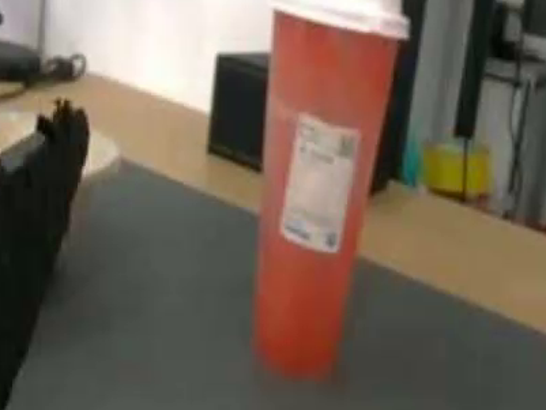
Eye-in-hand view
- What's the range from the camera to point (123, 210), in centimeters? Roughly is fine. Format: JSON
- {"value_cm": 63}
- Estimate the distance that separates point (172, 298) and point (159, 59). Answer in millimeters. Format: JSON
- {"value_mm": 598}
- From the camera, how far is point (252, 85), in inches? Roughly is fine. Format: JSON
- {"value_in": 31}
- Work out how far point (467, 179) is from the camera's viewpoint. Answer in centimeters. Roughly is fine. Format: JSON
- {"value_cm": 107}
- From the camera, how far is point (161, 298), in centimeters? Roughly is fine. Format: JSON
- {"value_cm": 51}
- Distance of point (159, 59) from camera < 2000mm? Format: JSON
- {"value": true}
